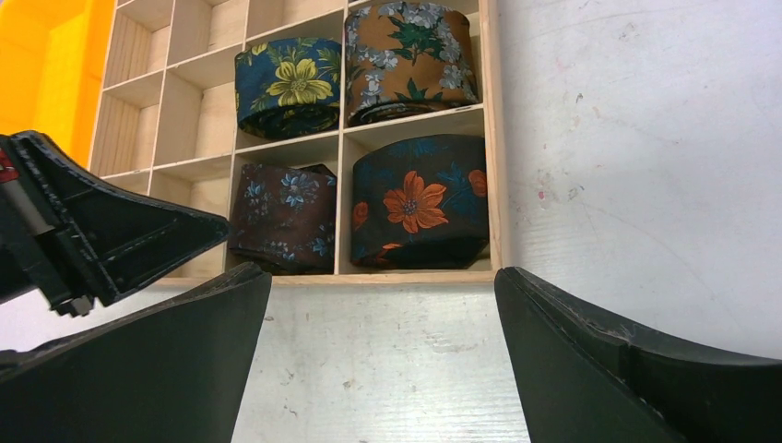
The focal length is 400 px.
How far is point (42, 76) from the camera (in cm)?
62.7
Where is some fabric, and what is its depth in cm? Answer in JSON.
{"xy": [289, 69], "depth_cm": 31.4}
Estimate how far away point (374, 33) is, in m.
0.282
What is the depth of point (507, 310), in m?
0.135
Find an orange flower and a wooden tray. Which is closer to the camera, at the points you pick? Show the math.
Orange flower: at (411, 202), depth ≈ 24.8 cm
Wooden tray: at (171, 151), depth ≈ 41.2 cm
Compare the depths: 24.8 < 41.2
Answer: orange flower
